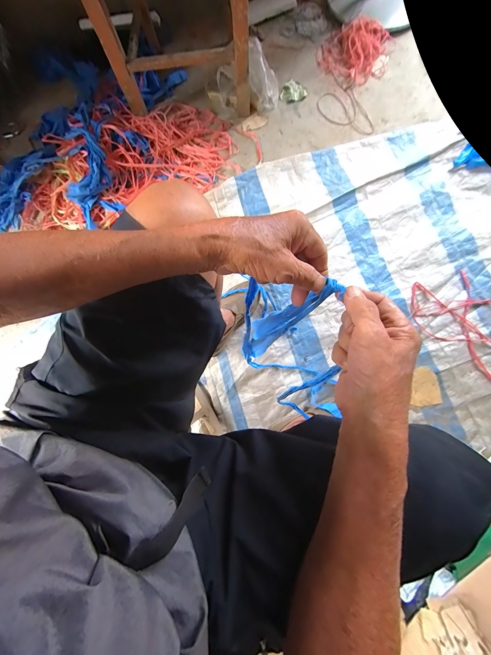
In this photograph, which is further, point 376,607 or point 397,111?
point 397,111

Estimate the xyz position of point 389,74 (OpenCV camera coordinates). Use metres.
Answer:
(0.606, -1.074, 1.079)

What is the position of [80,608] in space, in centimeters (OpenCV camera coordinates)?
(-12.1, 20.6, 19.4)

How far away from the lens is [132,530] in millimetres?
252

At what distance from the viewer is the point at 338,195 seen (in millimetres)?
902

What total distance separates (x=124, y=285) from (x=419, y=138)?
4.140 ft

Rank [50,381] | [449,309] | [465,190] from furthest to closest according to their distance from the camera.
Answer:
[465,190]
[449,309]
[50,381]

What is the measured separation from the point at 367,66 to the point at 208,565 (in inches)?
65.67

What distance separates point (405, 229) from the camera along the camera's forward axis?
0.89m

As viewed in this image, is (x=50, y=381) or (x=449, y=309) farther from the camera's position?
(x=449, y=309)

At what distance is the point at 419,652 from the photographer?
60.7cm

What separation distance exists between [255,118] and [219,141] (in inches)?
6.91

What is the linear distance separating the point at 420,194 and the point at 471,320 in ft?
1.53

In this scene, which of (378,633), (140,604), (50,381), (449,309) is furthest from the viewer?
(449,309)

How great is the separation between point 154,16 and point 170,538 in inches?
71.18

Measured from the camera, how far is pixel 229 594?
282 mm

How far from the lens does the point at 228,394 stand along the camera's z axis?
75.6 centimetres

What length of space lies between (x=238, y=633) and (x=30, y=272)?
0.40 metres

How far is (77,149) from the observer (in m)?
0.91

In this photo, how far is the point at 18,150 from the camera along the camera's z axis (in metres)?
1.11

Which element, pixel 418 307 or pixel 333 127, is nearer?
pixel 418 307

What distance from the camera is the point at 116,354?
309 mm

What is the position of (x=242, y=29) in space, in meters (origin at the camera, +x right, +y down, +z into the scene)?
(-0.011, -0.878, 0.740)
